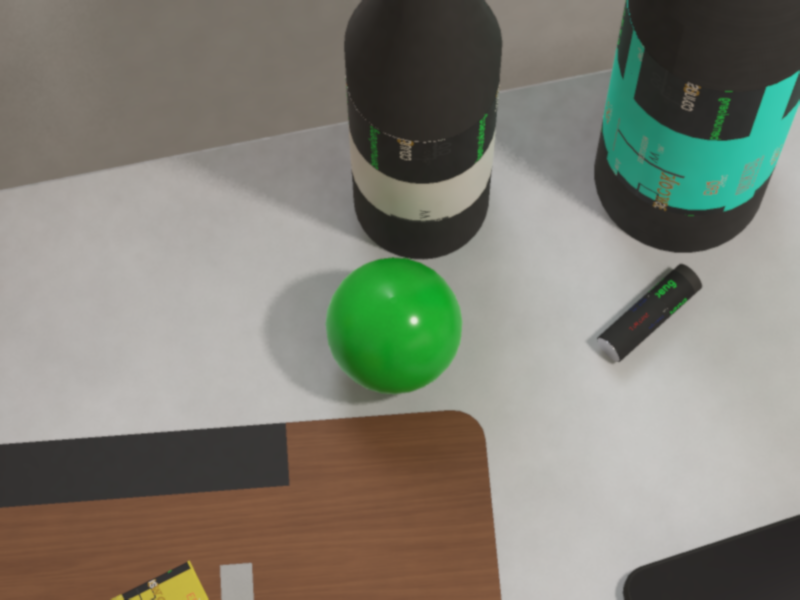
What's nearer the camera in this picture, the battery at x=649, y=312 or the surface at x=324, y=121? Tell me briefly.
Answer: Going with the battery at x=649, y=312.
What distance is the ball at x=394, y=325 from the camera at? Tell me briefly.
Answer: Around 81.4 centimetres.
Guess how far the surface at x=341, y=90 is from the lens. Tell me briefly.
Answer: Its depth is about 132.7 centimetres.
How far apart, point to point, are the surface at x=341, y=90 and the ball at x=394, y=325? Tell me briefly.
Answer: The distance is about 53.5 centimetres.
